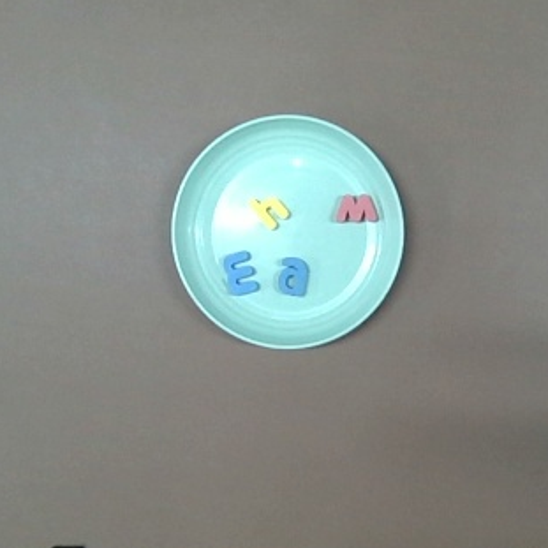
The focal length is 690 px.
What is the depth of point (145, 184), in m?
0.605
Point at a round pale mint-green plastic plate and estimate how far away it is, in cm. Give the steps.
Pixel: (302, 162)
Opposite edges: (206, 149), (370, 314)
Apparent size = √((370 - 206)² + (314 - 149)²) = 233 px
Real size ≈ 20.0 cm
Distance = focal length × real size / apparent size = 690 × 20.0 / 233 = 59.2 cm
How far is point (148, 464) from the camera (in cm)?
63.2
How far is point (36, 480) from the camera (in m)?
0.632
